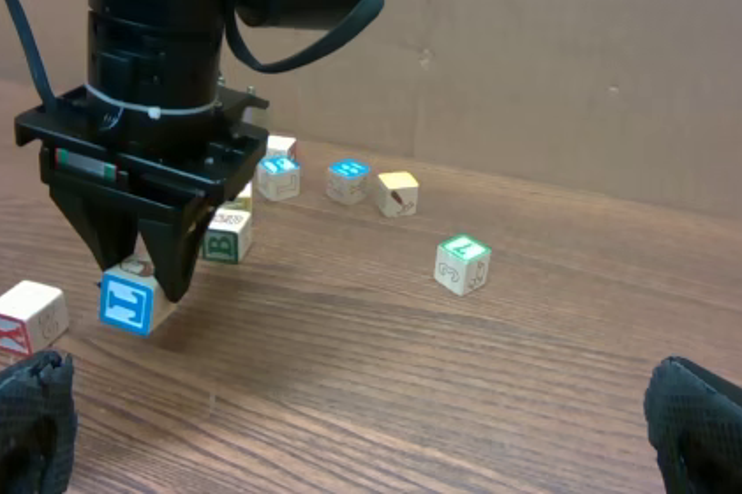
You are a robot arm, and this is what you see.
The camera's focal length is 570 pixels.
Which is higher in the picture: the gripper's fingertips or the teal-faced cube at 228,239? The teal-faced cube at 228,239.
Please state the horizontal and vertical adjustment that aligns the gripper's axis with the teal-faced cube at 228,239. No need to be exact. Left by 0.11 metres, down by 0.15 metres.
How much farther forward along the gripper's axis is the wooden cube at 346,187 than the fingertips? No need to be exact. About 0.41 metres.
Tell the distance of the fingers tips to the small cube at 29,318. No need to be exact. About 0.31 metres.
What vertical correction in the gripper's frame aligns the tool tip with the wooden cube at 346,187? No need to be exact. Down by 0.16 metres.
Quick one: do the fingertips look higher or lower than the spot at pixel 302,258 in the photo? Lower.
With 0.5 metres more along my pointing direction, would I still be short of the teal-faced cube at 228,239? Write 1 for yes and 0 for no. 0
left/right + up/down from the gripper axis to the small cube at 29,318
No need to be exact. Left by 0.20 metres, down by 0.14 metres.
